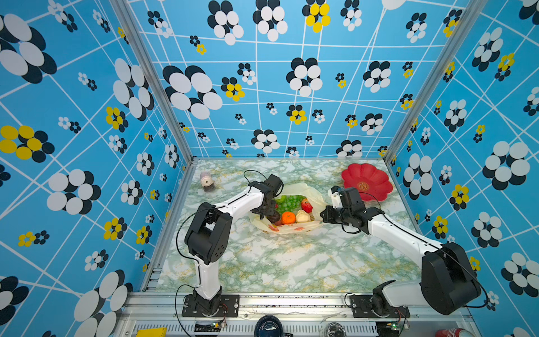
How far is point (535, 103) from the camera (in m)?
0.550
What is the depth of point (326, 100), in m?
0.992
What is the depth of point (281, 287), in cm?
79.7
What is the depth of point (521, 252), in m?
0.585
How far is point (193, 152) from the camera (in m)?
1.242
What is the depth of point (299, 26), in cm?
76.6
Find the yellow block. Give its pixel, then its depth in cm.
(154, 332), 69.5 cm
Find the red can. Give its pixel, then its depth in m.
(452, 332), 0.623 m
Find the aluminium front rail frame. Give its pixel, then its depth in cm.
(303, 316), 73.7 cm
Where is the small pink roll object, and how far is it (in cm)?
(206, 179), 102.9 cm
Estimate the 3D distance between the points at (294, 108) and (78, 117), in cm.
81.1
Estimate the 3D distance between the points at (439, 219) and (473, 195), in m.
0.200
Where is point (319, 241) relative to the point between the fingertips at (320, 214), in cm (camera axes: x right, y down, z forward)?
-0.3, 12.5, 2.1
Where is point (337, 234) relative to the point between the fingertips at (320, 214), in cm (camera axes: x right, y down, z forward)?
8.3, 9.7, 4.0
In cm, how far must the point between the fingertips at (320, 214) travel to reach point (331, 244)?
14.2
